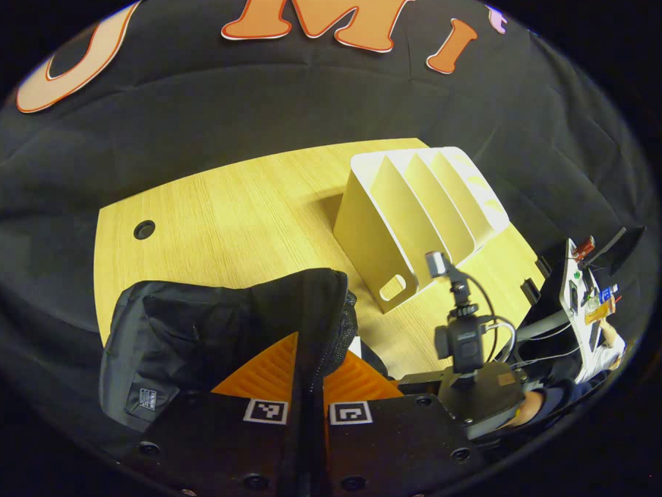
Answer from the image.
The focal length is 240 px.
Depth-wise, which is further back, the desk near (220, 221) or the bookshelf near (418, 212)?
the desk

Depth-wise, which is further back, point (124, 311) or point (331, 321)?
point (124, 311)

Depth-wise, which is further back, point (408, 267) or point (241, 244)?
point (241, 244)

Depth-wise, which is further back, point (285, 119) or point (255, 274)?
point (285, 119)

